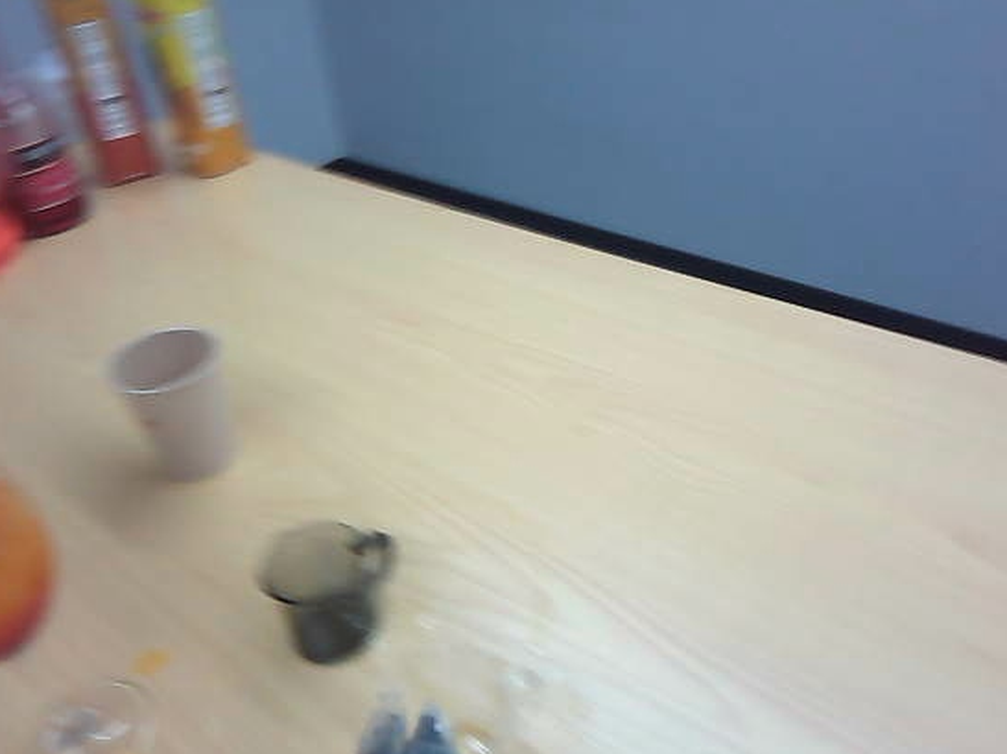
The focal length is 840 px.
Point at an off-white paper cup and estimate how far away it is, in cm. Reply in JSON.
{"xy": [166, 371], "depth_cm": 60.2}
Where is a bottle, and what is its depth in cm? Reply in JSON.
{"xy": [23, 148], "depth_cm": 90.7}
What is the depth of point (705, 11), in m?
1.742
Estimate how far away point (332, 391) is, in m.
0.680
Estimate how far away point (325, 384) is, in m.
0.688
